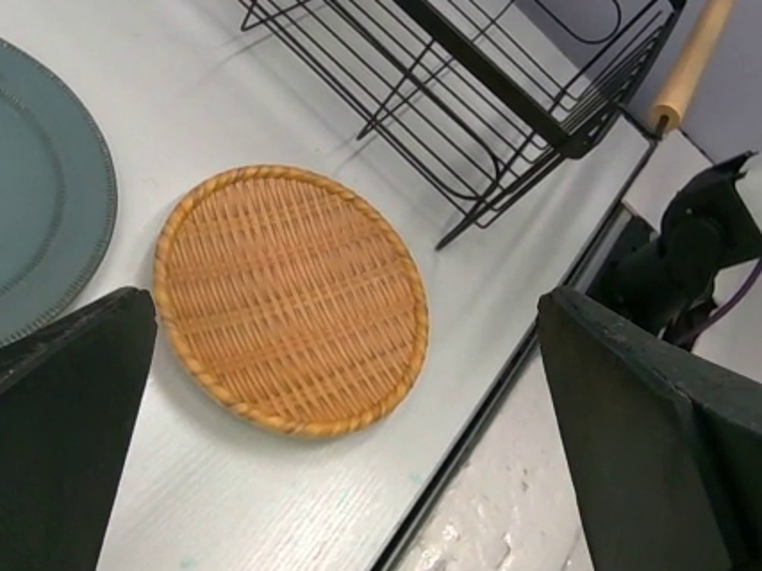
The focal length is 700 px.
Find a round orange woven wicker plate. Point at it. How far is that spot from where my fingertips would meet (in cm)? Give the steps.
Where the fingertips would meet: pixel (345, 289), depth ≈ 14.9 cm
Round orange woven wicker plate: pixel (289, 297), depth ≈ 42.8 cm
Forward = object depth − fingertip depth = 42.8 − 14.9 = 27.9 cm
Right of the fingertips ≈ -4.5 cm
Down from the fingertips ≈ 3.5 cm
Total distance = √(forward² + right² + down²) = √(27.9² + (-4.5)² + 3.5²) = 28.5 cm
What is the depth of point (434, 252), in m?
0.52
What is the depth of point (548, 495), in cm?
45.5
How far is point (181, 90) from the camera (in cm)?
48.2
